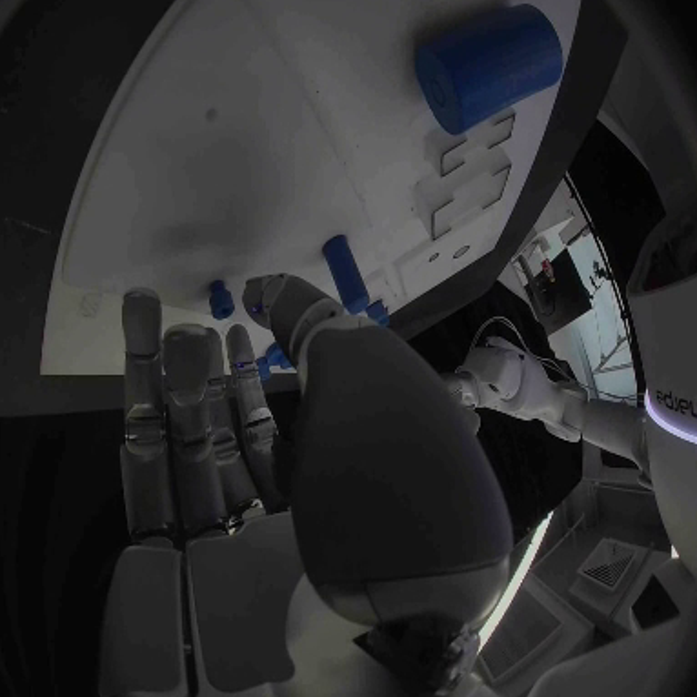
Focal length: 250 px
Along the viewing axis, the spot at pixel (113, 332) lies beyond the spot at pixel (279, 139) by 2.6 cm.
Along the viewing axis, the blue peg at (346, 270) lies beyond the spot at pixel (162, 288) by 4.0 cm.
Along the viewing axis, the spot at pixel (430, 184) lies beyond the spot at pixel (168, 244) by 6.3 cm.
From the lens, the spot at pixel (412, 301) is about 39.2 cm away.
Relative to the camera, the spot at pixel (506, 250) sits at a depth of 39.5 cm.
